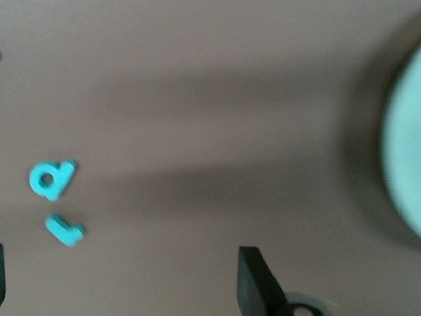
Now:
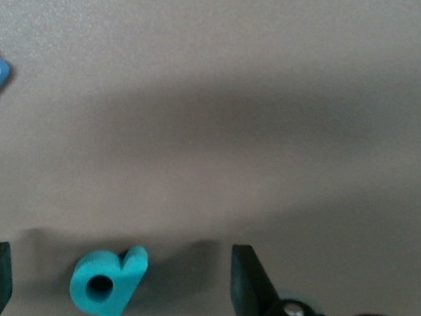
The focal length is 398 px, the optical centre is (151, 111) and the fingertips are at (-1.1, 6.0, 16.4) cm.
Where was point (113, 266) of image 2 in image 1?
[54, 168]
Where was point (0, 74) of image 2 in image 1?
out of view
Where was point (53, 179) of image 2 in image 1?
[22, 118]
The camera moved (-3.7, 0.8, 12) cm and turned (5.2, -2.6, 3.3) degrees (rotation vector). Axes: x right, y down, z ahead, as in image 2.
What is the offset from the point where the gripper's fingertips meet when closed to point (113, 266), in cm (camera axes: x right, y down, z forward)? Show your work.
In image 1: (54, 168)
Lens distortion: small
Corrected for the turn = (54, 168) rotated by (-5.2, 2.6, -3.3) degrees = (76, 210)
Disparity in y = 210 - 266 = -56 px
Pixels from centre = 210 - 111 = 99 px
Depth = (focal length * move down - pixels from centre * move ahead) / disparity = (398 * 0.8 - 99 * 12) / (-56) = (318.4 - 1188) / (-56) = -869.6 / (-56) = 15.5 cm
Right of the camera = (x - centre x) * depth / focal length = (113 - 151) * 15.5 / 398 = -1.5 cm
Down from the camera = (y - centre y) * depth / focal length = (266 - 111) * 15.5 / 398 = 6.0 cm
Offset = (right, down, depth) - fingertips = (-1.5, 6.0, 15.5) - (-1.1, 6.0, 16.4) = (-0.4, 0.0, -0.9) cm
Is that point where the fingertips would close? yes
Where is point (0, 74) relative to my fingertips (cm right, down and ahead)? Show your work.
In image 1: out of view, so can't triangulate
Estimated depth ≈ 14.7 cm
Right of the camera = (x - centre x) * depth / focal length = (0 - 151) * 14.7 / 398 = -5.6 cm
Down from the camera = (y - centre y) * depth / focal length = (74 - 111) * 14.7 / 398 = -1.4 cm
Offset = (right, down, depth) - fingertips = (-5.6, -1.4, 14.7) - (-1.1, 6.0, 16.4) = (-4.5, -7.4, -1.7) cm
Is that point where the fingertips would close? no
